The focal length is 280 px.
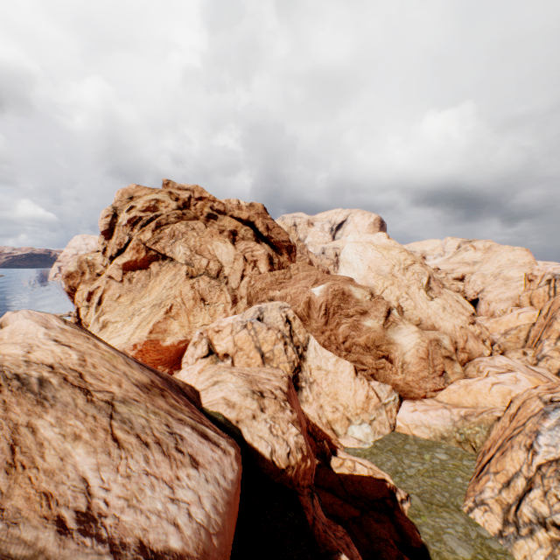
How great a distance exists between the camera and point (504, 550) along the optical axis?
13664 mm

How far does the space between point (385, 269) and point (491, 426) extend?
20.7 m

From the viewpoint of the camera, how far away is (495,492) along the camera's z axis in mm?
15297

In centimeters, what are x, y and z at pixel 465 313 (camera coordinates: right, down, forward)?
(2375, 432, 3594)

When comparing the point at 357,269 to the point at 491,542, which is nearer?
the point at 491,542

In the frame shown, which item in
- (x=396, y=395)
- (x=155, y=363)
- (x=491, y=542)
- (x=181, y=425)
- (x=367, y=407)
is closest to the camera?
(x=181, y=425)

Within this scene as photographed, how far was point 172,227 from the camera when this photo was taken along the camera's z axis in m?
37.9

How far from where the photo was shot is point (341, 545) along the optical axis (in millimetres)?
6312

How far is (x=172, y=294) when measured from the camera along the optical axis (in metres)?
33.7

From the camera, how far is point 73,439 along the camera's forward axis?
3.07m

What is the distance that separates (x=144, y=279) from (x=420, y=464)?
1366 inches

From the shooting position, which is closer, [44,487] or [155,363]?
[44,487]

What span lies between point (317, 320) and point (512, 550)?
20256mm

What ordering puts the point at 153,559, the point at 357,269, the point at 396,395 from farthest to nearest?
the point at 357,269 → the point at 396,395 → the point at 153,559

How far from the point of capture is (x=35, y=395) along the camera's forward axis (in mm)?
3375

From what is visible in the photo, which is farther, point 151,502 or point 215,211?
point 215,211

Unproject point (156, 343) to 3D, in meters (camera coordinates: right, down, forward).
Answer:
(-13.76, 7.05, 31.11)

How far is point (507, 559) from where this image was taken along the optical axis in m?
13.2

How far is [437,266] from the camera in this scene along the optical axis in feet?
259

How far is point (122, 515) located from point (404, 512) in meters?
19.2

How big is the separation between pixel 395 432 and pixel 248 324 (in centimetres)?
1719

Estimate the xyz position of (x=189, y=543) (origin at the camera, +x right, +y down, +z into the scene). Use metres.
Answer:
(-0.91, 2.66, 2.83)

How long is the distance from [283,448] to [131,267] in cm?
3539
